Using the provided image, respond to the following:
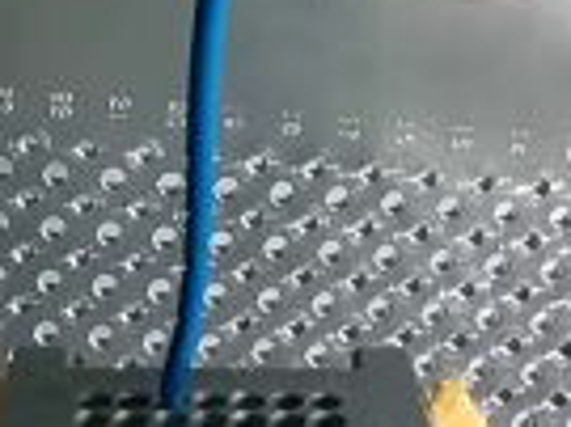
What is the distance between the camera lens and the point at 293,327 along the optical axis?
46.6cm

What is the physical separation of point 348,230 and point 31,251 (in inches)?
4.47

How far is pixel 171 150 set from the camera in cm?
44.2

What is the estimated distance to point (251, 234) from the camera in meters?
0.452

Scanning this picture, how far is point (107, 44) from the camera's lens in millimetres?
429

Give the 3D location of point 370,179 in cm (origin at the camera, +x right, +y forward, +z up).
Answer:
(3.0, 45.2, 1.2)

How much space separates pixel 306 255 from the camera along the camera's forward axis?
0.456 meters

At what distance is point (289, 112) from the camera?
44.1cm

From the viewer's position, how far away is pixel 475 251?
1.511 feet

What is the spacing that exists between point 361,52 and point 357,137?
29 millimetres

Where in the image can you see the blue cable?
[209, 61]

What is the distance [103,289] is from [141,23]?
0.097 m

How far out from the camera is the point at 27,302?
45.5cm

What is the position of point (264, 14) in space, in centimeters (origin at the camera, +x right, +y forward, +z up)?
(-0.7, 43.1, 6.7)
